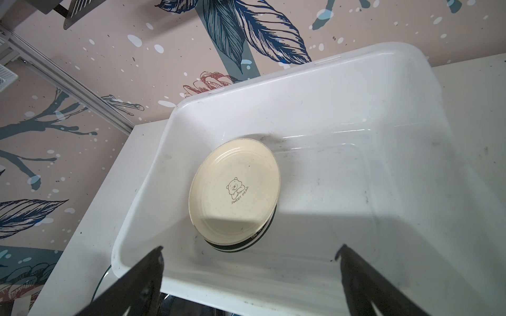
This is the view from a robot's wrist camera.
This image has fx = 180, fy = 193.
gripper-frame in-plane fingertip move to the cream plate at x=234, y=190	Left: 3.2 cm and down: 13.0 cm
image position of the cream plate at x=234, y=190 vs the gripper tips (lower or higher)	Higher
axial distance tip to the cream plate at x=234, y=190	22.6 cm
